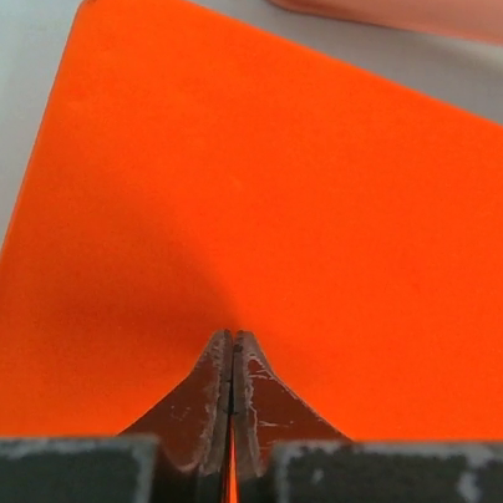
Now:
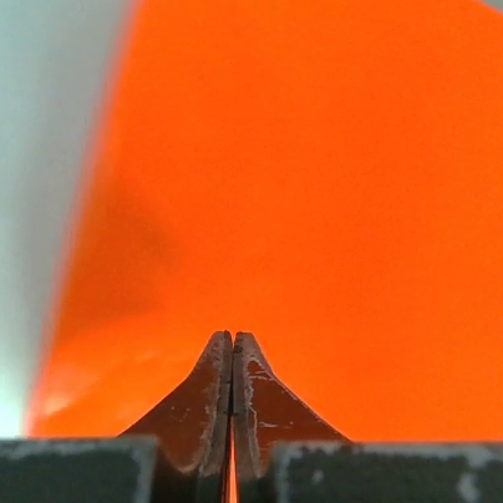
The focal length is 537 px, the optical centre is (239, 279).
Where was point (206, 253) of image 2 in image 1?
hidden
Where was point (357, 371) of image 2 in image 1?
hidden
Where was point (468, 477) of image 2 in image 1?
on the gripper
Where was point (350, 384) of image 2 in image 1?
out of view
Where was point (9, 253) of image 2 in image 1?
out of view
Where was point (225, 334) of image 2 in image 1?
moved
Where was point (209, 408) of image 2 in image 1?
on the gripper
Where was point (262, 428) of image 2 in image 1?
on the gripper
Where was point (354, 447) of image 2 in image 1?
on the gripper
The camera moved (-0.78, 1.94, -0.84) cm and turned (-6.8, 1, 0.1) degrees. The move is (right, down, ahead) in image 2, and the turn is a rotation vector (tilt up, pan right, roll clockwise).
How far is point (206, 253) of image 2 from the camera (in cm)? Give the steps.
Same point in image 1: hidden, so can't triangulate
Estimated depth ≈ 20.0 cm
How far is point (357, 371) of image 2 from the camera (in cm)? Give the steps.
Same point in image 1: hidden, so can't triangulate
Estimated depth ≈ 21.6 cm
